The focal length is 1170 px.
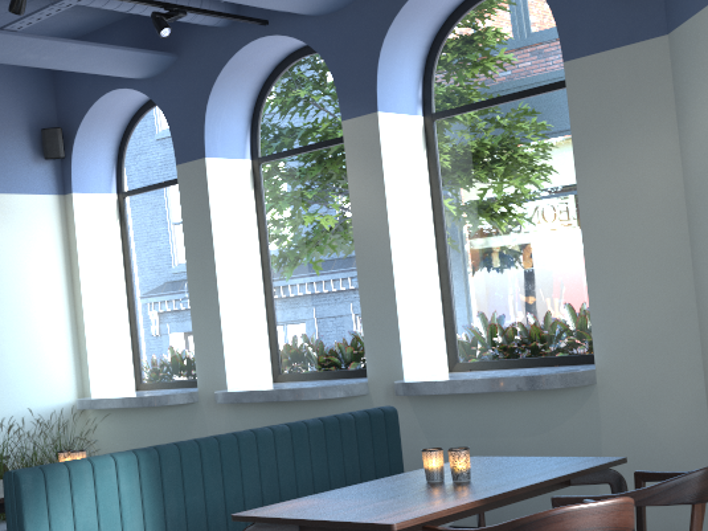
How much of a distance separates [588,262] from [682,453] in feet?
3.66

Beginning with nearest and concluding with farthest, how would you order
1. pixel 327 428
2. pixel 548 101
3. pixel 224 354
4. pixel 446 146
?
pixel 327 428, pixel 548 101, pixel 446 146, pixel 224 354

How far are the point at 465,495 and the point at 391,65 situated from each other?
415cm

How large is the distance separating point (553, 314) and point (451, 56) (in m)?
1.79

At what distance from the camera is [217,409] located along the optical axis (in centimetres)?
844

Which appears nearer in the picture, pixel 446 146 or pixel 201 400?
pixel 446 146

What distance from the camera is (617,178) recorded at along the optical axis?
6.44m

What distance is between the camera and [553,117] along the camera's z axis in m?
7.23

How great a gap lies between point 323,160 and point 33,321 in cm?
273

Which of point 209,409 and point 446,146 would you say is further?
point 209,409

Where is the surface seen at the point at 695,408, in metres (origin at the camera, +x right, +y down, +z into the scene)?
(1.73, 0.73, 6.19)

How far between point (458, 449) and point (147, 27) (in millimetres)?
5547

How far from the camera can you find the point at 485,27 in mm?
7528

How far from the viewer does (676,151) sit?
6.23 meters

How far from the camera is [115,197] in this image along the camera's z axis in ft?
32.3

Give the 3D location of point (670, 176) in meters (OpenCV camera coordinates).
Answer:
(1.61, -0.45, 6.25)

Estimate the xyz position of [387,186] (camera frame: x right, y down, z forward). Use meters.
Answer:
(0.20, -0.49, 7.44)

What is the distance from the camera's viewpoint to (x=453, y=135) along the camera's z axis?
25.2ft

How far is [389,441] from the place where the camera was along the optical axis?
18.6 ft

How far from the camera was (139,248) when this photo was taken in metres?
9.71

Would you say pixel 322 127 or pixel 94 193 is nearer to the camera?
pixel 322 127

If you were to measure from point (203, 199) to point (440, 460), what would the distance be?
4564 mm

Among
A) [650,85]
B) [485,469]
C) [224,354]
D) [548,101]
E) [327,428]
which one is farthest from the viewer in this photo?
[224,354]
